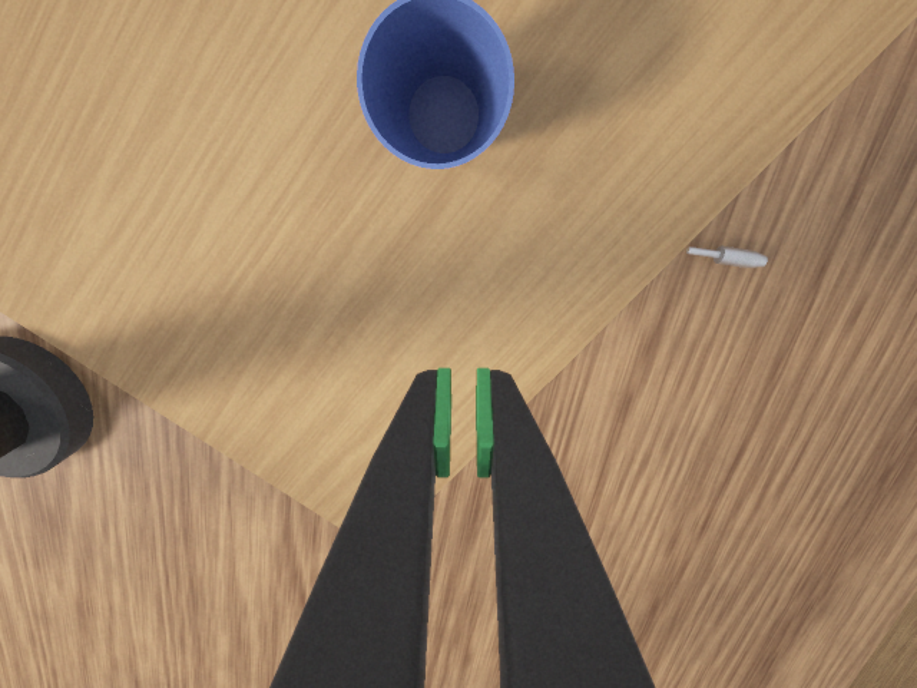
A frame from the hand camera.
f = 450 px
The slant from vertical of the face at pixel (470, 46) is 6 deg.
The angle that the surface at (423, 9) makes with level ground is 88 deg.
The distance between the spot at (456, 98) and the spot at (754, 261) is 18.2 cm.
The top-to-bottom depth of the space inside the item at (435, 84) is 7.7 cm.
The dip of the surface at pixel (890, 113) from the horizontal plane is 0 deg.
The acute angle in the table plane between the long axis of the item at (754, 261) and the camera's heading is 83 deg.
